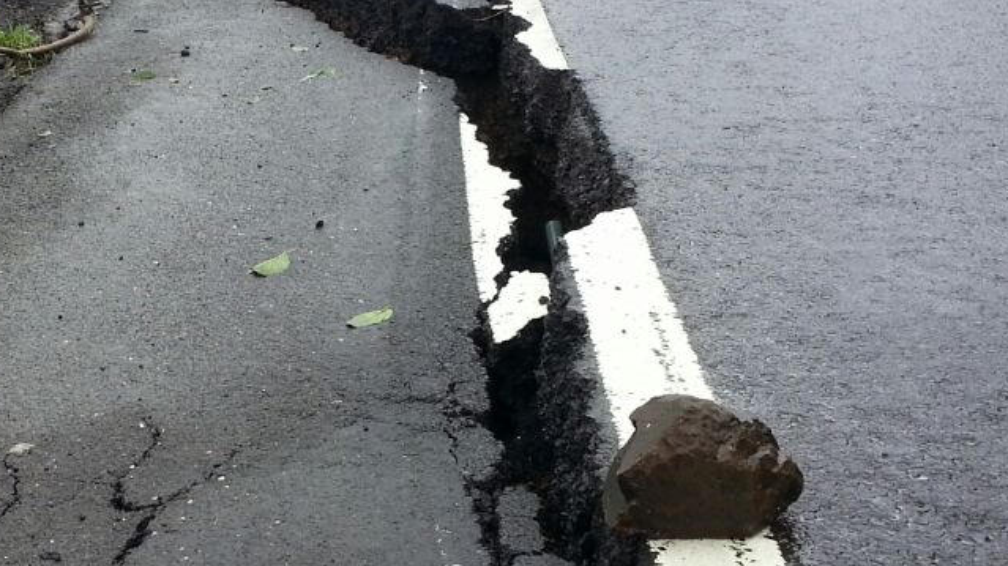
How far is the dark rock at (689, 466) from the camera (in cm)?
253.9
